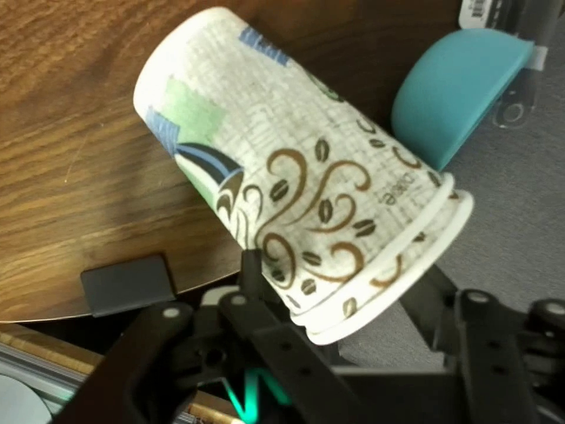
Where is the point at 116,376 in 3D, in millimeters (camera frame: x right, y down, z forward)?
(-35, 35, 90)

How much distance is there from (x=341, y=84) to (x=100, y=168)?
0.132 meters

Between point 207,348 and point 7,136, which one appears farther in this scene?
point 7,136

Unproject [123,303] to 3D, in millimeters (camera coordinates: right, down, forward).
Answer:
(-88, 51, 233)

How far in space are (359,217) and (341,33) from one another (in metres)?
0.112

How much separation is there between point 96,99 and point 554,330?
0.707 ft

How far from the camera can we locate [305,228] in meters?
0.145

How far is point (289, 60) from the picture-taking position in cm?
16.7

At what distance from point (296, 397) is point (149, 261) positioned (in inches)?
6.62

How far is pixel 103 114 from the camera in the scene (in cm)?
22.0

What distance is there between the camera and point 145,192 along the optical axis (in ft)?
0.741

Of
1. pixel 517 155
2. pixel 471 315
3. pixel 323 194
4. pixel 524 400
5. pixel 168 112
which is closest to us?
pixel 524 400

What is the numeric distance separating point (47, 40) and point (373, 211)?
0.621 ft

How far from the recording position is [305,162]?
5.83 inches

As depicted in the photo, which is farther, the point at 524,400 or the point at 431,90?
the point at 431,90

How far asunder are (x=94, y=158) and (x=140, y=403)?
0.557 feet

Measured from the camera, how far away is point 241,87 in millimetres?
157

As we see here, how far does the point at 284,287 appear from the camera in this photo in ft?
0.488

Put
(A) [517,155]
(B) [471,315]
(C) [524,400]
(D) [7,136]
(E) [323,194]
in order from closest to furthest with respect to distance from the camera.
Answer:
(C) [524,400] → (B) [471,315] → (E) [323,194] → (D) [7,136] → (A) [517,155]

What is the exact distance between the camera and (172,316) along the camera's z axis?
0.111 m

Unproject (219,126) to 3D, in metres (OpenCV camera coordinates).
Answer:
(-0.023, -0.032, 0.159)

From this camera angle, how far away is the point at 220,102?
0.519 feet

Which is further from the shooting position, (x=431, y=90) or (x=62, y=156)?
(x=62, y=156)
